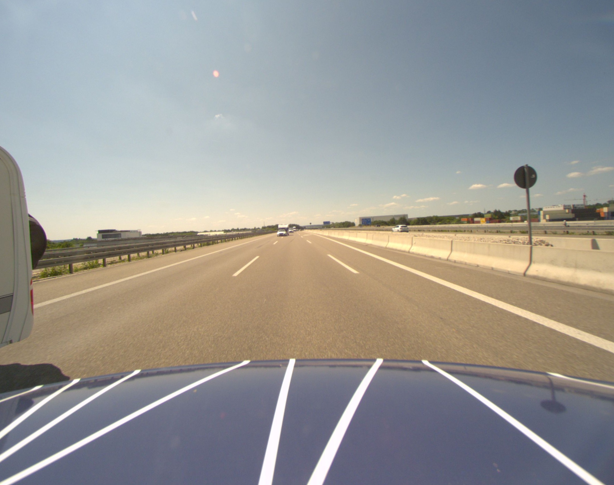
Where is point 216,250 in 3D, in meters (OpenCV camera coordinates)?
(-7.88, 0.62, 21.86)

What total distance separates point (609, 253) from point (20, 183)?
12.6 meters

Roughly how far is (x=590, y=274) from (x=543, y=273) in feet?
3.24

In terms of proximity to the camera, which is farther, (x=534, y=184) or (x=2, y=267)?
(x=534, y=184)

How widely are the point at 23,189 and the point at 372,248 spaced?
1824 cm

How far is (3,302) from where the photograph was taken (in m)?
2.51

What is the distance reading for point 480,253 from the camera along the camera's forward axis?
9208mm

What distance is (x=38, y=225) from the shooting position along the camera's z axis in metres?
2.84

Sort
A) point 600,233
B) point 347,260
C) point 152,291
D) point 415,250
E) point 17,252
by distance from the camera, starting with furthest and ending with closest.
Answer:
point 600,233 → point 415,250 → point 347,260 → point 152,291 → point 17,252

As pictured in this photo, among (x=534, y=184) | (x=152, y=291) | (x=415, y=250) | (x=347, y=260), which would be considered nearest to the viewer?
(x=152, y=291)

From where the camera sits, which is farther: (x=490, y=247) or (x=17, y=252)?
(x=490, y=247)

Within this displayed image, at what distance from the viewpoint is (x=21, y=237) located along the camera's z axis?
2.68 m

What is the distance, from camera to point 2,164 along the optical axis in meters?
2.47

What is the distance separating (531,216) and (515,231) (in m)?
29.9

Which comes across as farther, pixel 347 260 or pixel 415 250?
pixel 415 250

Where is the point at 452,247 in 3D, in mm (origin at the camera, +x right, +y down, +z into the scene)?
(5817, 179, 10776)

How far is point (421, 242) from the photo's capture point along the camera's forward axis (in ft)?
43.8

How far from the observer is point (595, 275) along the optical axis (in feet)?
19.2

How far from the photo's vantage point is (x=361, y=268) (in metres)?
10.3

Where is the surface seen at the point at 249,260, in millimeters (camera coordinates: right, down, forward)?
(-3072, 949, 13557)

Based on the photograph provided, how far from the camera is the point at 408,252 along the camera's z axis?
1441 centimetres

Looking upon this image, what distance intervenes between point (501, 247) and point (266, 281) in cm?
830

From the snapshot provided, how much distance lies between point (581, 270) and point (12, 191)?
32.7ft
